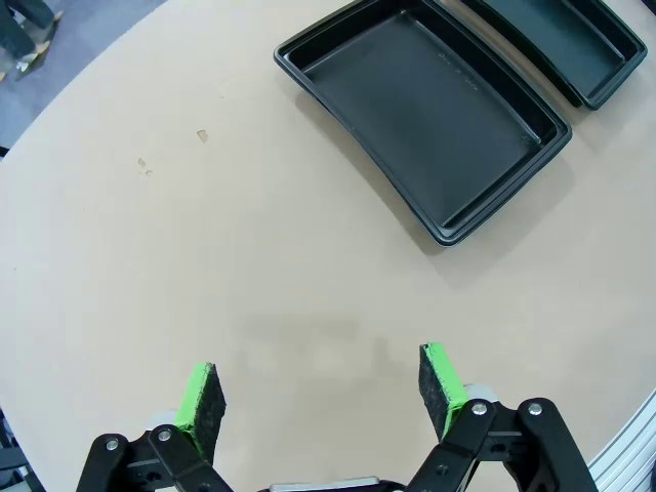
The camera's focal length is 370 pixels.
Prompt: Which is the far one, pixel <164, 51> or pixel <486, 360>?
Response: Pixel <164, 51>

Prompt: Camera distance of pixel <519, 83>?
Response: Approximately 23.7 cm

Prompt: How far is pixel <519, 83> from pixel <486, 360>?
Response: Approximately 20.7 cm

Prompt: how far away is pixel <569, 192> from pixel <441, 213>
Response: Approximately 11.2 cm

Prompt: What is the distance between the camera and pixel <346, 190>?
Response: Approximately 26.1 cm

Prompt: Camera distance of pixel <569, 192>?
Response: Approximately 24.5 cm

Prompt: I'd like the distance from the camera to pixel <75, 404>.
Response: Approximately 25.5 cm

